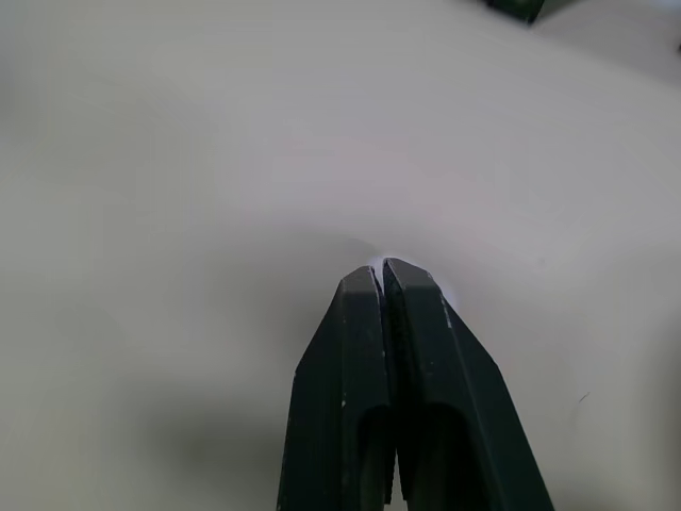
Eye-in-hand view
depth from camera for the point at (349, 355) 2.5 inches
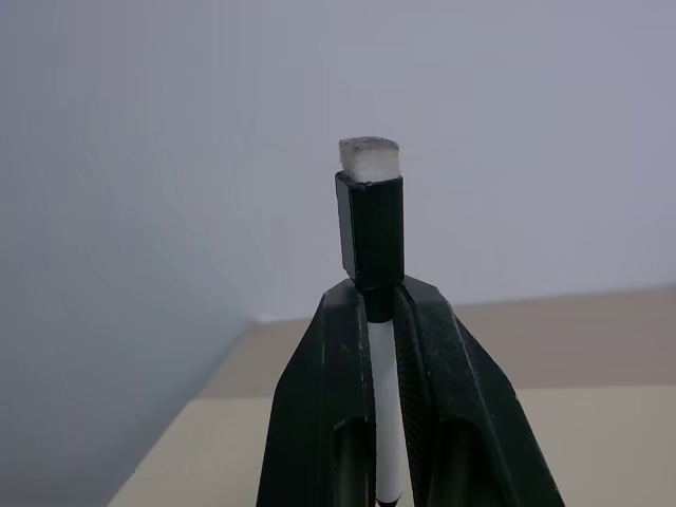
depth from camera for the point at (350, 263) 3.6 inches
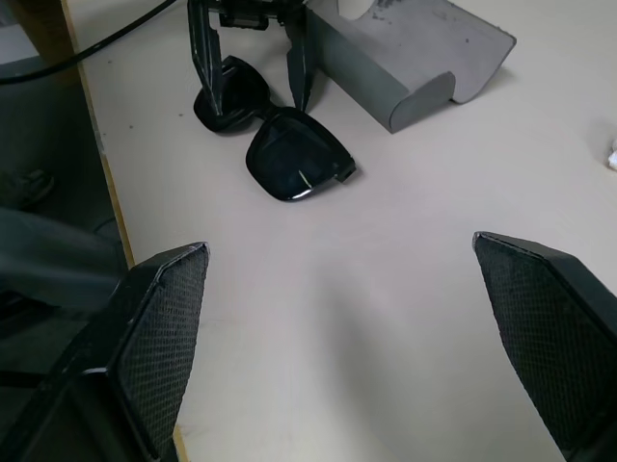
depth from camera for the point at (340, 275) 8.1 inches
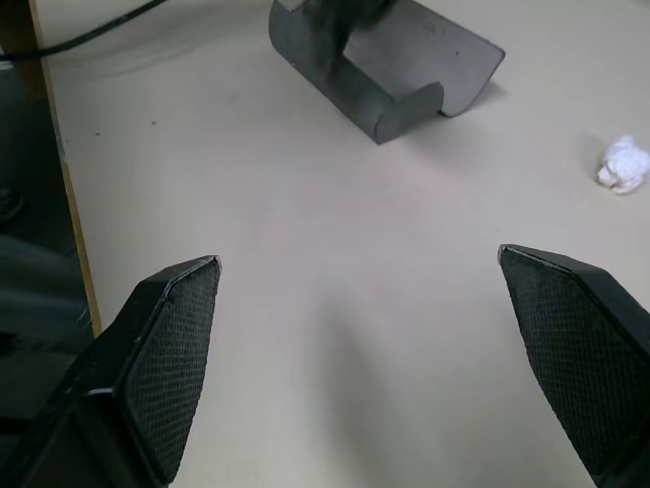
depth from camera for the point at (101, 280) 8.1 inches
